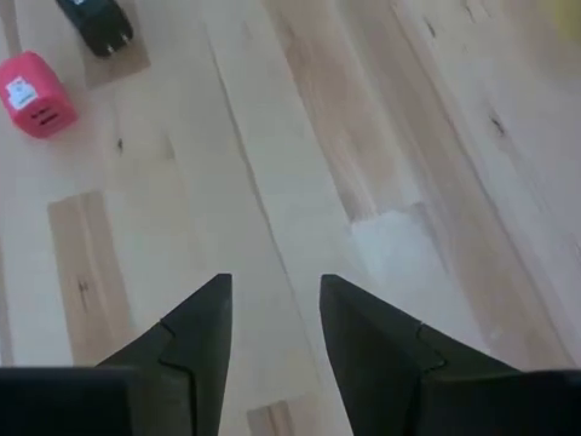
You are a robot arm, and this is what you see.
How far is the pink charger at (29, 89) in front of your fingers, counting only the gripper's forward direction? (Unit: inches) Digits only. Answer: 6.2
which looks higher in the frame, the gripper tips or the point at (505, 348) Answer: the gripper tips
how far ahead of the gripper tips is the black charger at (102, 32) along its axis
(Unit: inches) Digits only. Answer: 7.5
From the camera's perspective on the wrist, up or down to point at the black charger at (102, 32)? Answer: up
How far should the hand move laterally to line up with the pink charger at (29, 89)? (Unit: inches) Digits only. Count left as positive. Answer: +5.6
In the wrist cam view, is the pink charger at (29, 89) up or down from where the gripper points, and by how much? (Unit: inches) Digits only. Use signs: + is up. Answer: +1.8
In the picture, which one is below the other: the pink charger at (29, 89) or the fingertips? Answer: the fingertips
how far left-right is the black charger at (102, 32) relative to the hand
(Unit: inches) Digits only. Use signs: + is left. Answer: +4.0
